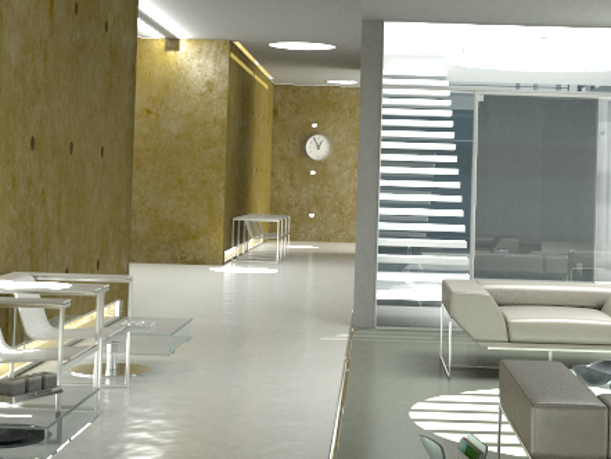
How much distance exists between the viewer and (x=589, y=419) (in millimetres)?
3921

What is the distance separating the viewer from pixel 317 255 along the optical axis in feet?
69.0

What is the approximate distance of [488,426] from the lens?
6.51 m

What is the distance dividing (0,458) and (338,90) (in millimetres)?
21424

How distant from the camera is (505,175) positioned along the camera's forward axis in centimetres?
1068

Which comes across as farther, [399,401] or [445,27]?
[445,27]

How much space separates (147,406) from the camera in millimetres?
6875

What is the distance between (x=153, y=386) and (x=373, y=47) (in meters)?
4.34

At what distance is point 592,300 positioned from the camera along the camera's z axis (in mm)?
8710

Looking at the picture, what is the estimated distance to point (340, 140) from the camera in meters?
25.9

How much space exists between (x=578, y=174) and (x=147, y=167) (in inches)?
347

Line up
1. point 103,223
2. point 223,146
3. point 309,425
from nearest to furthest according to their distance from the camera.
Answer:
point 309,425 → point 103,223 → point 223,146

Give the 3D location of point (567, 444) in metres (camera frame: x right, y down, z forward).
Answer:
(0.83, 0.68, 3.92)

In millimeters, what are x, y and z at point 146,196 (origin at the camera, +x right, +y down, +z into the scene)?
(-2320, -494, 18111)

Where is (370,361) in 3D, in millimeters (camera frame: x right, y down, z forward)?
(466, 931, 8791)

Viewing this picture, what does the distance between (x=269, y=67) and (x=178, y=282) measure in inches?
314

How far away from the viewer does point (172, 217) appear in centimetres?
1810

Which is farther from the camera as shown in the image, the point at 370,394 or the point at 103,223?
the point at 103,223

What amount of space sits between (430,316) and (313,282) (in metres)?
4.83

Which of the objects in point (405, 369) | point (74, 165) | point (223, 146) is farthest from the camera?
point (223, 146)

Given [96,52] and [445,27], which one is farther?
[445,27]

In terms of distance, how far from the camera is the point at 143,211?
713 inches

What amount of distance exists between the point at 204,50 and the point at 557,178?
849 cm
